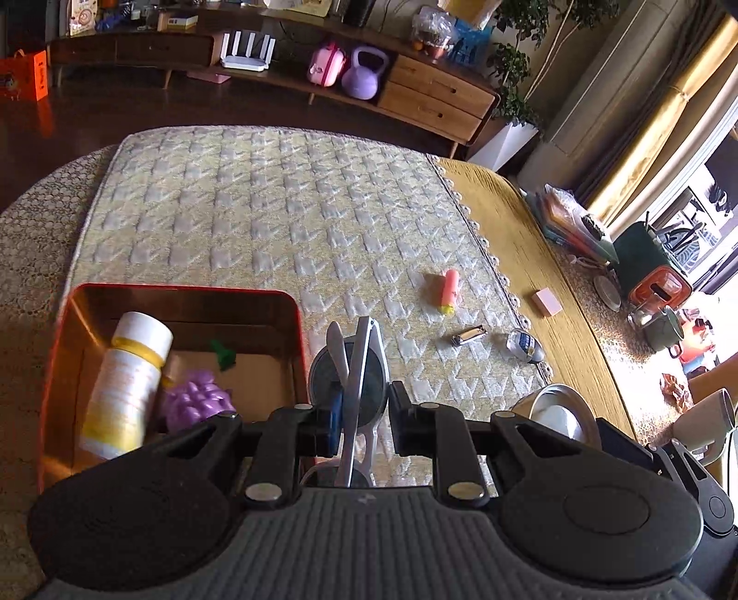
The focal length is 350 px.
<question>how much farther is the patterned tablecloth at (x=258, y=222) compared to the bottle at (x=127, y=383)
Give it in centimeters.</question>
<answer>approximately 18.0 cm</answer>
<question>Give me the range from the camera to the red tin at (x=185, y=293). Give it in centimeters.</question>
<answer>approximately 22.5 cm</answer>
<question>Pixel (x=81, y=390) is how far from the camera (centimeters)?</question>
<answer>approximately 19.8 cm</answer>
<question>Is it pixel (x=189, y=297) or pixel (x=324, y=184) that's farther from the camera?</question>
<answer>pixel (x=324, y=184)</answer>
<question>Pixel (x=380, y=14) and pixel (x=385, y=242): which is further from the camera?</question>
<answer>pixel (x=380, y=14)</answer>
